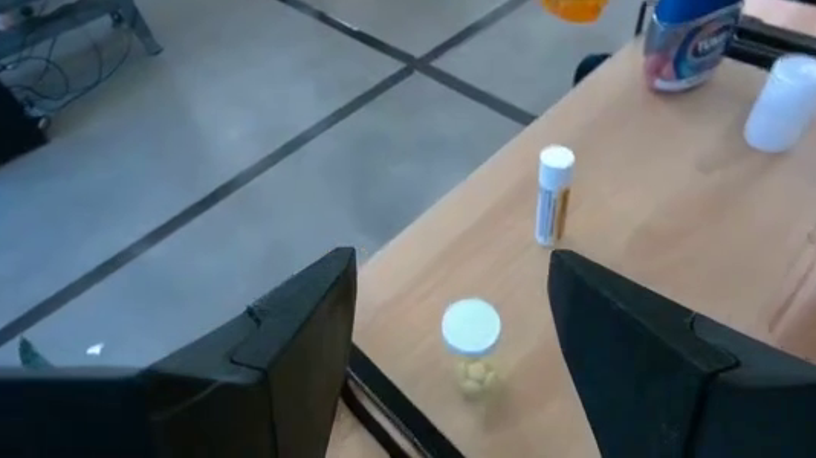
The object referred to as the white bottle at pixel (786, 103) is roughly 6.7 cm long.
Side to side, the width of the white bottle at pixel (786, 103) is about 3.8 cm.
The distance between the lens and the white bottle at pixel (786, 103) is 31.6 cm.
